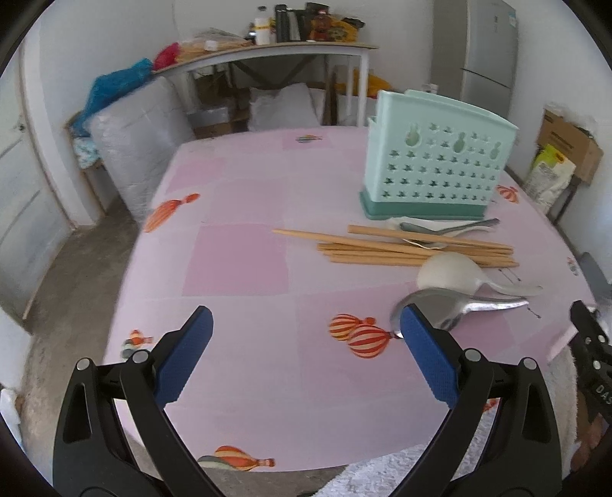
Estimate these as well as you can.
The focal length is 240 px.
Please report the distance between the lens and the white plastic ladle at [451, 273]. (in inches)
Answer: 6.8
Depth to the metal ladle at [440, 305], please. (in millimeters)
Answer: 156
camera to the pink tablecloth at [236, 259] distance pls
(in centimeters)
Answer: 21.8
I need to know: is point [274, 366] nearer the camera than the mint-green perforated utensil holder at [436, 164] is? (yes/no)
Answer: yes
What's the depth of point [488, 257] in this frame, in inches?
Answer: 8.2
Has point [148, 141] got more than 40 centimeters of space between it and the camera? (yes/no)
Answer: yes
